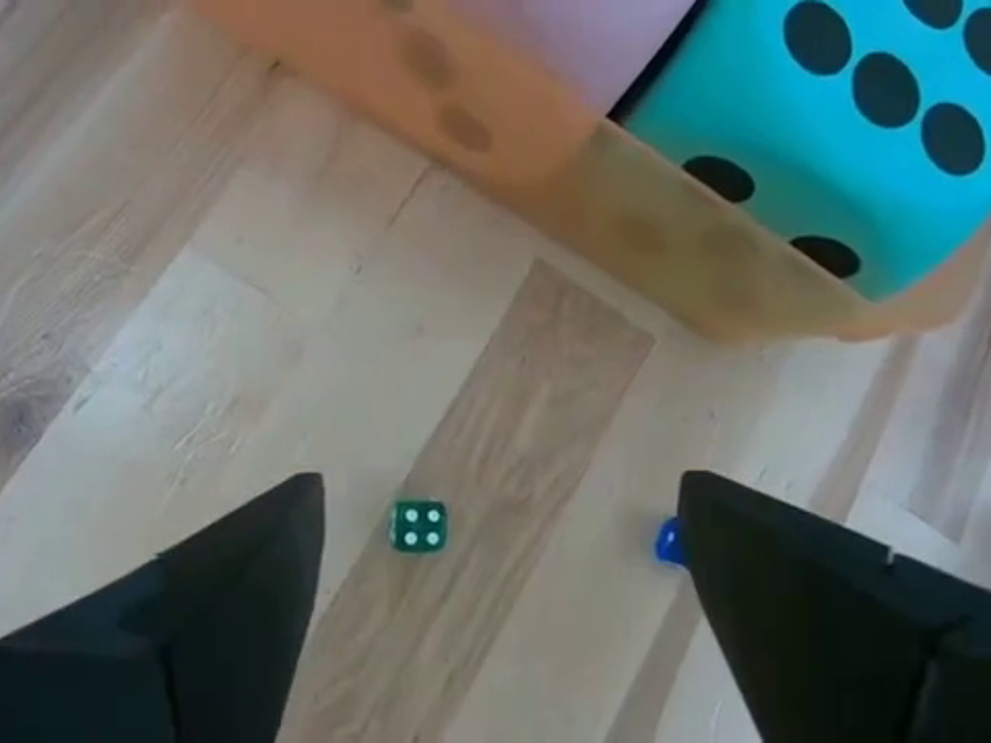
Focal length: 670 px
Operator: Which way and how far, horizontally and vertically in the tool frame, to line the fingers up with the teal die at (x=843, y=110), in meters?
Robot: 0.073 meters right / 0.061 meters up.
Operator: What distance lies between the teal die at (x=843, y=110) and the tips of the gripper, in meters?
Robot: 0.110 meters.
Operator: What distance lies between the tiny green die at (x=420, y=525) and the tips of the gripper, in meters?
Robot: 0.073 meters.
